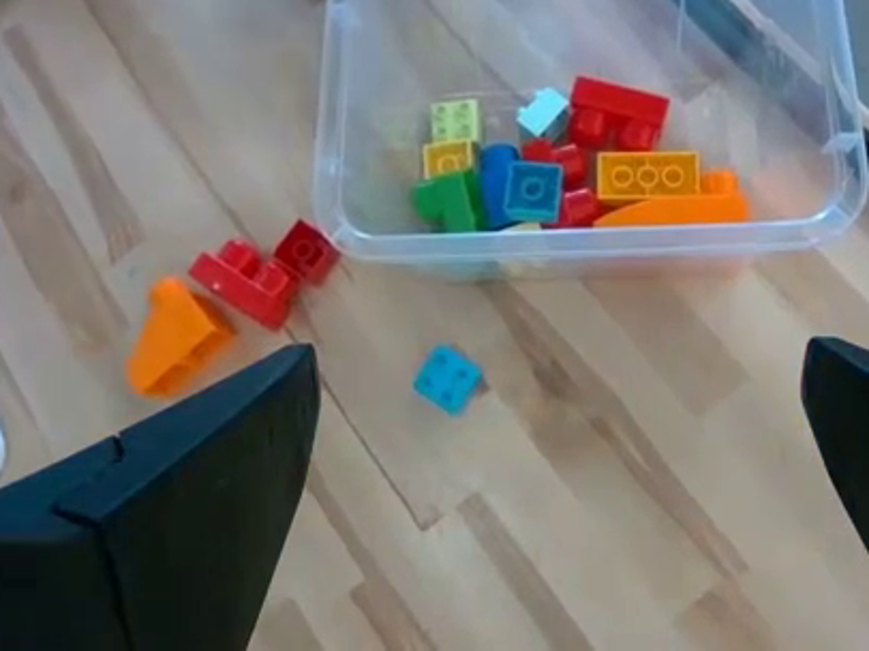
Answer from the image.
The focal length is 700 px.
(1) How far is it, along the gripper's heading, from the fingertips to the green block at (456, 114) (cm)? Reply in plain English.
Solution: 38.7 centimeters ahead.
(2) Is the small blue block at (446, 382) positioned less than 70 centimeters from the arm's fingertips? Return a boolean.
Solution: true
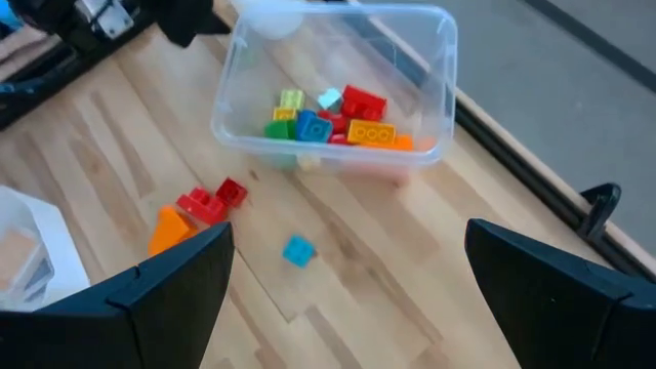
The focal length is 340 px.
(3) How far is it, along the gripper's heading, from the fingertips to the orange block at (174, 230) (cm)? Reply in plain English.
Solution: 31.0 centimeters ahead.
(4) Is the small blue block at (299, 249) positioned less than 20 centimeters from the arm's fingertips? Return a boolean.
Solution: false
